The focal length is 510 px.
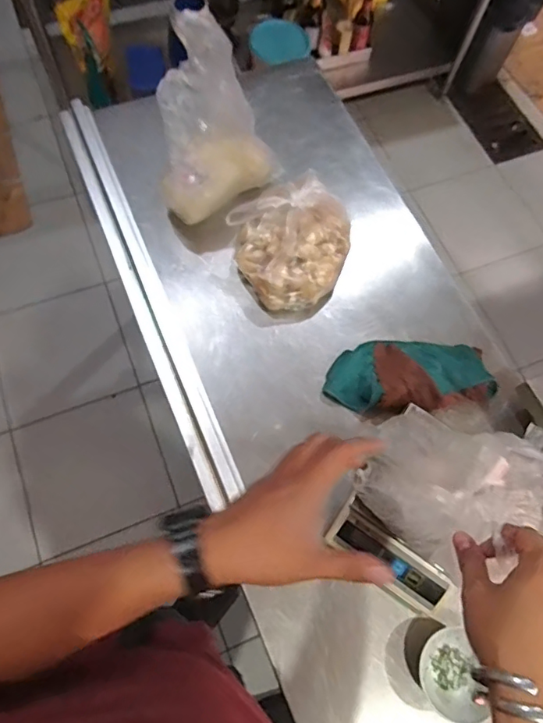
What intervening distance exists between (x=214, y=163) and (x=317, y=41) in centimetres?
131.0

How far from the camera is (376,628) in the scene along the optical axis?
68.7 centimetres

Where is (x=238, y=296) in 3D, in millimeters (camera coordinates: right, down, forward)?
(-58, -113, 889)

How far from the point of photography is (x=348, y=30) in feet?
5.88

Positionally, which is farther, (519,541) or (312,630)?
(312,630)

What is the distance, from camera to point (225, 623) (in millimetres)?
1348

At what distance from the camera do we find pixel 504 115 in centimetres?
206.5

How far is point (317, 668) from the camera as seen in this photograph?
68.0 cm

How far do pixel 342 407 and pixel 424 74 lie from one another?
1.69 metres

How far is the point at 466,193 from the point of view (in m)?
1.89

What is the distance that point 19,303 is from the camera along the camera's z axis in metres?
1.65

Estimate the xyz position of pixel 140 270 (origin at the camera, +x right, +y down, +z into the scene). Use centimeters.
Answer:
(-22.5, -15.6, 87.6)

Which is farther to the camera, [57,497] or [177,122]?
[57,497]

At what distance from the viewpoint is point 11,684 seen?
1.189 ft

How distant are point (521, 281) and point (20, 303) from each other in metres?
1.67

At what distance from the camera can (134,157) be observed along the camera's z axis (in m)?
0.93

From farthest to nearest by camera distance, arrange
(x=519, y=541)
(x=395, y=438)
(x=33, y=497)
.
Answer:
1. (x=33, y=497)
2. (x=395, y=438)
3. (x=519, y=541)

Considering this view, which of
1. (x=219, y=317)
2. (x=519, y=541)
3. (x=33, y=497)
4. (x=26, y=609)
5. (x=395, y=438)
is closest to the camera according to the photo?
(x=26, y=609)

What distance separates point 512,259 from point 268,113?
1.16 meters

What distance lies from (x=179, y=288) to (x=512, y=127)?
1822 mm

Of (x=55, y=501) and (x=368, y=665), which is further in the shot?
(x=55, y=501)

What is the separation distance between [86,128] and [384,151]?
124.6 centimetres

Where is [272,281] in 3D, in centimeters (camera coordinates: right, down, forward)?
(0.2, -12.8, 82.3)
